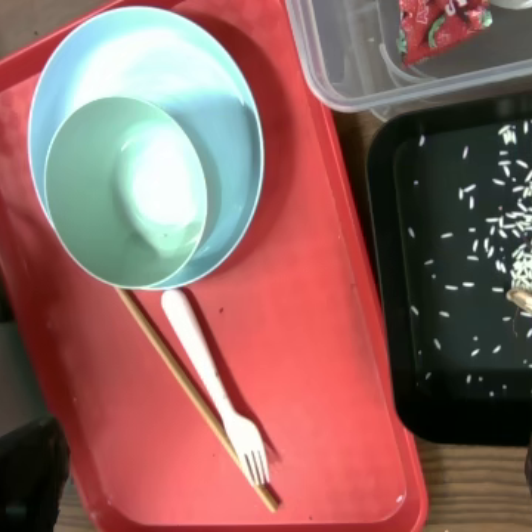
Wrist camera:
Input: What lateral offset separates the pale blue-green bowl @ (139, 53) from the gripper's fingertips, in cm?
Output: 10.8 centimeters left, more or less.
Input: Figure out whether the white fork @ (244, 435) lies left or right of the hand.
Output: For the white fork @ (244, 435), it's left.
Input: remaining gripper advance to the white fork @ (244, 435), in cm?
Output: Still 20.0 centimeters.
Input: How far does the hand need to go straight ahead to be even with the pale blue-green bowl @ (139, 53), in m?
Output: The pale blue-green bowl @ (139, 53) is 0.280 meters ahead.
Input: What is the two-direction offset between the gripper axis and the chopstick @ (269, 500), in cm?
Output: The sideways and vertical offset from the gripper's axis to the chopstick @ (269, 500) is 2.2 centimeters left and 24.4 centimeters down.
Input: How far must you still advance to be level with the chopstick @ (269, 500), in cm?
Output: Around 18.6 centimeters to go.
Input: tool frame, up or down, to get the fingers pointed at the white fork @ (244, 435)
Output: To aim directly at the white fork @ (244, 435), the end effector must shift, in its own frame, down.
